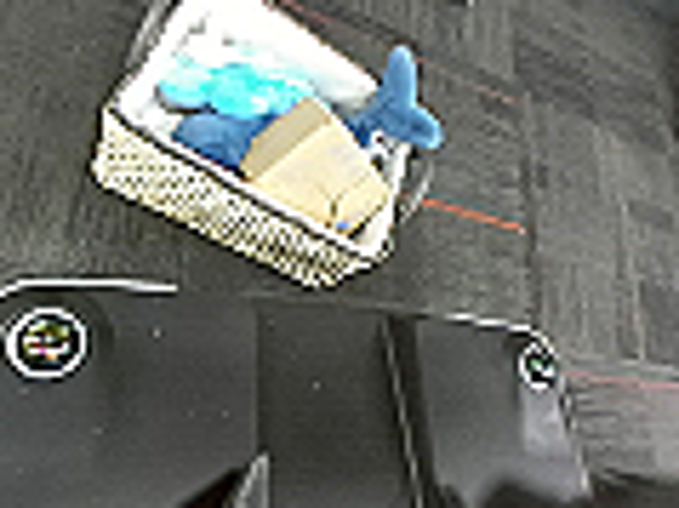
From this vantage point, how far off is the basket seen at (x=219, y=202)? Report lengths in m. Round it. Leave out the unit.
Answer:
0.66
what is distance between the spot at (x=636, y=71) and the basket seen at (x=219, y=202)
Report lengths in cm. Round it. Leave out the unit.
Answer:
149
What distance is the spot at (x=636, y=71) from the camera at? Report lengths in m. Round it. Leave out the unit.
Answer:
1.58
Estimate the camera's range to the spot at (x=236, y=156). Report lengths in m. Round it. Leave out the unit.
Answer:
0.67
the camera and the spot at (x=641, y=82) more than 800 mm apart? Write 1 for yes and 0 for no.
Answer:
1
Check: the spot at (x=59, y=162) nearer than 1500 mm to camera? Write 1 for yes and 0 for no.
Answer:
1
